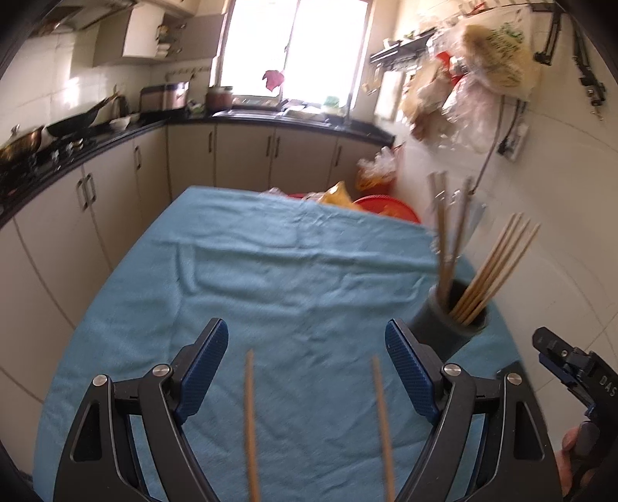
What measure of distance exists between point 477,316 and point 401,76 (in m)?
1.497

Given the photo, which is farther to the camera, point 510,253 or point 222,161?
point 222,161

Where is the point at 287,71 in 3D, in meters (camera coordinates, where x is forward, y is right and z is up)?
(1.451, -0.153, 1.473)

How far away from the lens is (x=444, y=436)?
4.2 cm

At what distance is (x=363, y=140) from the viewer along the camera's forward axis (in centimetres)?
126.8

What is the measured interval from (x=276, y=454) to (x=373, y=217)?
51.6 centimetres

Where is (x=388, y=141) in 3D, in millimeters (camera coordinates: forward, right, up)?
(1264, 496, 705)

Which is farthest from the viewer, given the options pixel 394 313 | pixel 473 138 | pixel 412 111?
pixel 412 111

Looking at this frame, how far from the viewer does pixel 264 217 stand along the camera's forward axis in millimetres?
459

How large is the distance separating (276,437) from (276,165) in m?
1.413

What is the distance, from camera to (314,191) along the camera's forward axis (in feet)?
4.858

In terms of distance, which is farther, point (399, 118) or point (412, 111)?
point (399, 118)

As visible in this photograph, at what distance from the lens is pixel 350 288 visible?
0.349m

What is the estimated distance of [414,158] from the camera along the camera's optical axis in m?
1.002

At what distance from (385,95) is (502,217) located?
1.289 meters

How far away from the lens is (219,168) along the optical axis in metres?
1.371

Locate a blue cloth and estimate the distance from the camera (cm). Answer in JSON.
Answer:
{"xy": [293, 278], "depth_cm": 34.6}

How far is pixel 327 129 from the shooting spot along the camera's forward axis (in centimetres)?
123.8
